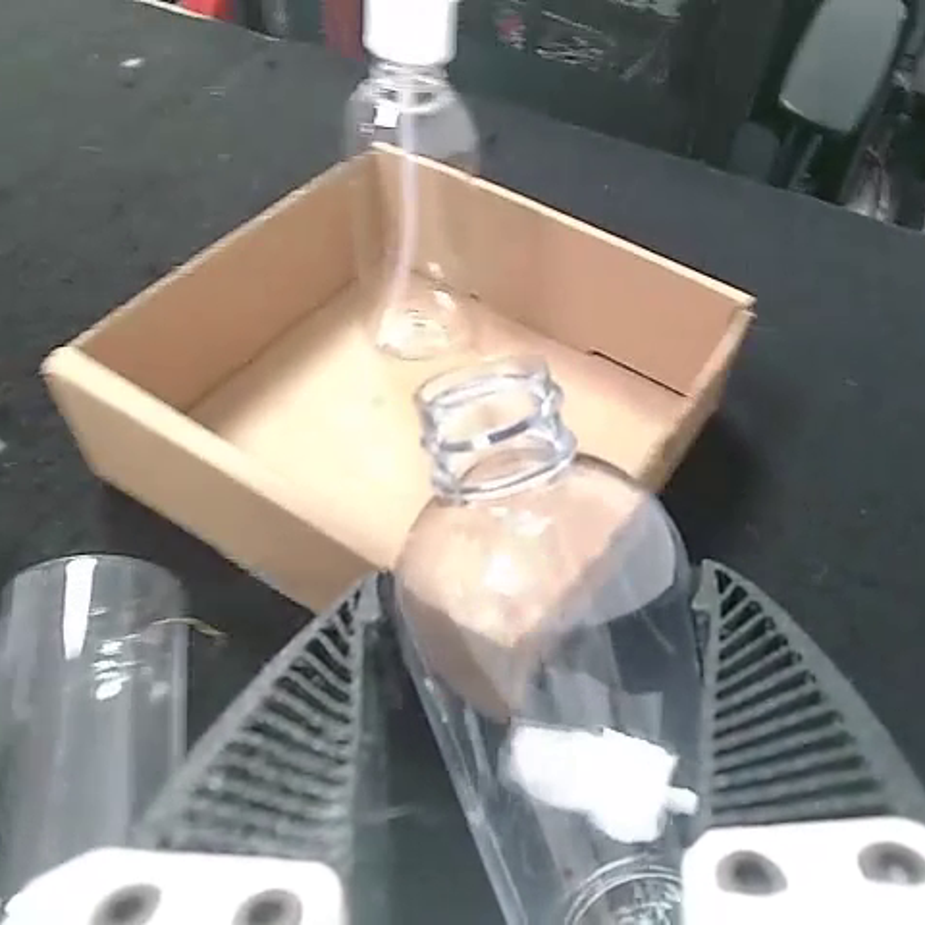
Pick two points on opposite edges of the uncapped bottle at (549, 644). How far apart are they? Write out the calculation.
True span: about 3.9 cm
Edge pixels: (408, 656), (692, 632)
Span in the image = sqrt((692 - 408)^2 + (656 - 632)^2) = 285 px
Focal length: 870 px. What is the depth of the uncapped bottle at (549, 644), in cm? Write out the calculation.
Distance = focal length * true span / span in the image = 870 * 3.9 / 285 = 11.9 cm
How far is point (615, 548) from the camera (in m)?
0.12
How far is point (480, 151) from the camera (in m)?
0.41
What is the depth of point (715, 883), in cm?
7.5
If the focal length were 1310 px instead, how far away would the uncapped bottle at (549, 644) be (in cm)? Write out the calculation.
Distance = focal length * true span / span in the image = 1310 * 3.9 / 285 = 17.9 cm
